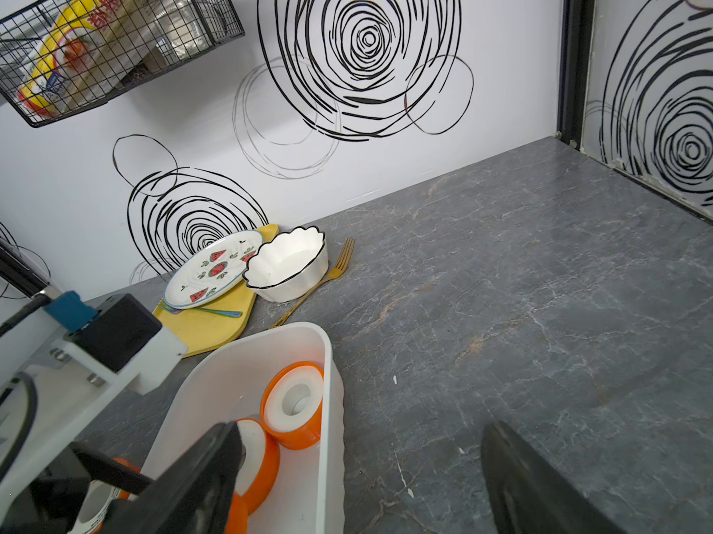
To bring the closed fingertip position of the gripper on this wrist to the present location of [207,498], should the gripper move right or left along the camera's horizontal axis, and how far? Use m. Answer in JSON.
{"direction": "left", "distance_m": 0.041}

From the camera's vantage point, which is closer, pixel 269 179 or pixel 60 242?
pixel 269 179

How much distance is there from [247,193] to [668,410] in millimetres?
658

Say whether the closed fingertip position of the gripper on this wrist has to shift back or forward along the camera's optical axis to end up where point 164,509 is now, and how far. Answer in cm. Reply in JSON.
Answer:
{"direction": "back", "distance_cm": 3.3}

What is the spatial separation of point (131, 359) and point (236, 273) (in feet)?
1.338

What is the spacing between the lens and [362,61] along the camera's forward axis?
0.507m

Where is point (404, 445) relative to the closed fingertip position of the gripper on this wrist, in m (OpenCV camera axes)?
(0.038, 0.088, 0.153)

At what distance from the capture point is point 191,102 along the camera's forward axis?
0.542m

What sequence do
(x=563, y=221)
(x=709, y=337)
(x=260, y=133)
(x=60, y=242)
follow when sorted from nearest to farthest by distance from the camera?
(x=709, y=337)
(x=563, y=221)
(x=260, y=133)
(x=60, y=242)

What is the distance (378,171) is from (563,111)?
0.343 metres

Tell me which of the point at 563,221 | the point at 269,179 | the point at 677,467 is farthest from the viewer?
the point at 269,179

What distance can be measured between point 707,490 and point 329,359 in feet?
0.815

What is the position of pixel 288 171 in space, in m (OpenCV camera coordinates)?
(-0.137, -0.179, 0.604)

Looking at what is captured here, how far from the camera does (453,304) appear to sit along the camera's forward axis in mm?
339

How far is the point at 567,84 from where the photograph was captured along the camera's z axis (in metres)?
0.498

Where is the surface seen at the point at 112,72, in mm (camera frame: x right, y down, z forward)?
(-303, -225, 374)

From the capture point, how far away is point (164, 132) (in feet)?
1.868

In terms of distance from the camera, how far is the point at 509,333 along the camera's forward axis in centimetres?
28.9

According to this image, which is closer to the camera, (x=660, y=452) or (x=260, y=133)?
(x=660, y=452)

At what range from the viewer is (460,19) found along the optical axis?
47.7 centimetres

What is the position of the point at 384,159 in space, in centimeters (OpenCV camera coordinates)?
(5.6, -19.7, 58.6)

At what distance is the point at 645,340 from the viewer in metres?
0.241

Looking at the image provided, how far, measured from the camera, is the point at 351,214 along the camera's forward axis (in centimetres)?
58.5

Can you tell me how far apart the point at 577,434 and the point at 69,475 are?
30.4 centimetres

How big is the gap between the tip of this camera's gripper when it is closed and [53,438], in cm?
14.0

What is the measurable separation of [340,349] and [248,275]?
208 millimetres

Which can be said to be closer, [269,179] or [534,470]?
[534,470]
